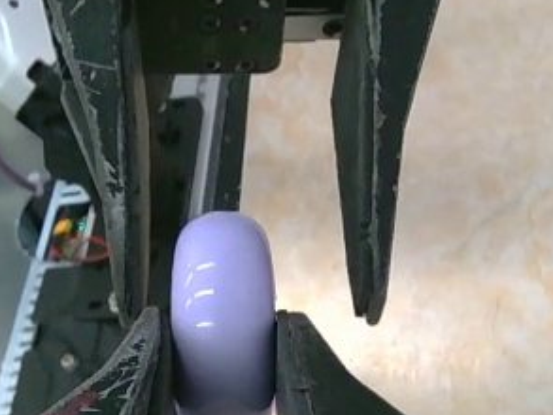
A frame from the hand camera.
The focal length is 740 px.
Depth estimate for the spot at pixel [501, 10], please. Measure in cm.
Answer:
57.8
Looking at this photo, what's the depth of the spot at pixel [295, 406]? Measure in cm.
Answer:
10.2
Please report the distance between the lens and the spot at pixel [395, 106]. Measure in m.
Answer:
0.155
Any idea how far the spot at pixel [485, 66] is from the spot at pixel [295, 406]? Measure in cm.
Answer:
48.6
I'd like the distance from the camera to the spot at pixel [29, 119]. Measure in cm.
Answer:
42.7
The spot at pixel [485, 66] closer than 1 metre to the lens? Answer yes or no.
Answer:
Yes.
